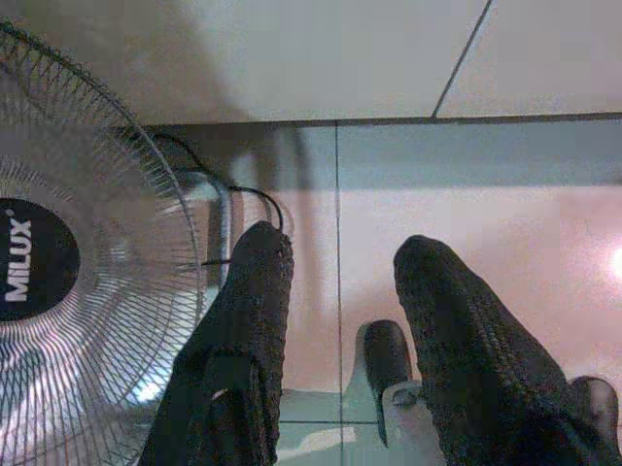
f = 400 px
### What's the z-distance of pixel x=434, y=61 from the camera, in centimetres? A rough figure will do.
Its depth is about 46 cm.

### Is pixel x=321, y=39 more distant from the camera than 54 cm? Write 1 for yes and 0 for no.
0

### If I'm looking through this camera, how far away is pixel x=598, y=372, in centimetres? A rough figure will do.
Approximately 60 cm.

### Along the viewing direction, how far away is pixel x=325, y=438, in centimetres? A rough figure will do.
I'd say 61 cm.

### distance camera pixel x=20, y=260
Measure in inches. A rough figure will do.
Its depth is about 11 in.

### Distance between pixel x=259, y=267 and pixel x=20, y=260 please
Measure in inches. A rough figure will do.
Somewhere around 11 in.

